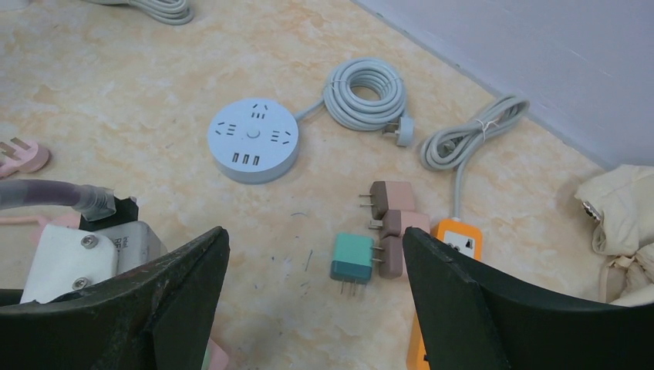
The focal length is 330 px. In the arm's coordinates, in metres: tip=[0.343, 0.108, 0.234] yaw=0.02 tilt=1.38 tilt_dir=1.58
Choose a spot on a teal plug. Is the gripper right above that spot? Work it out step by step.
Teal plug: pixel (350, 270)
Spot straight below the gripper: (302, 311)
Error right in the image: about 0.047 m
Error up in the image: about 0.036 m
Image right, in the arm's axes = (cos(yaw), sin(yaw)) = (cos(0.02), sin(0.02)) = (1.000, 0.020)
Image up, in the arm's axes = (-sin(yaw), cos(yaw)) = (-0.020, 1.000)
Move = error right * image right + error up * image up = 0.047 * (1.000, 0.020) + 0.036 * (-0.020, 1.000) = (0.046, 0.037) m
Target = tip + move = (0.343, 0.108) + (0.046, 0.037) = (0.389, 0.145) m
Length of the move = sqrt(0.046^2 + 0.037^2) = 0.059 m
Lined up (within 0.02 m)? 0.059 >= 0.02, so no
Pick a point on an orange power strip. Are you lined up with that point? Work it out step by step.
Orange power strip: pixel (455, 233)
Spot straight below the gripper: (302, 311)
Error right in the image: about 0.161 m
Error up in the image: about 0.077 m
Image right, in the arm's axes = (cos(yaw), sin(yaw)) = (cos(0.02), sin(0.02)) = (1.000, 0.020)
Image up, in the arm's axes = (-sin(yaw), cos(yaw)) = (-0.020, 1.000)
Move = error right * image right + error up * image up = 0.161 * (1.000, 0.020) + 0.077 * (-0.020, 1.000) = (0.159, 0.080) m
Target = tip + move = (0.343, 0.108) + (0.159, 0.080) = (0.502, 0.188) m
Length of the move = sqrt(0.159^2 + 0.080^2) = 0.178 m
Lined up (within 0.02 m)? 0.178 >= 0.02, so no
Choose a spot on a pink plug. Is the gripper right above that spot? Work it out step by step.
Pink plug: pixel (28, 156)
Spot straight below the gripper: (302, 311)
Error right in the image: about -0.319 m
Error up in the image: about 0.158 m
Image right, in the arm's axes = (cos(yaw), sin(yaw)) = (cos(0.02), sin(0.02)) = (1.000, 0.020)
Image up, in the arm's axes = (-sin(yaw), cos(yaw)) = (-0.020, 1.000)
Move = error right * image right + error up * image up = -0.319 * (1.000, 0.020) + 0.158 * (-0.020, 1.000) = (-0.322, 0.152) m
Target = tip + move = (0.343, 0.108) + (-0.322, 0.152) = (0.021, 0.260) m
Length of the move = sqrt((-0.322)^2 + 0.152^2) = 0.356 m
Lined up (within 0.02 m)? 0.356 >= 0.02, so no
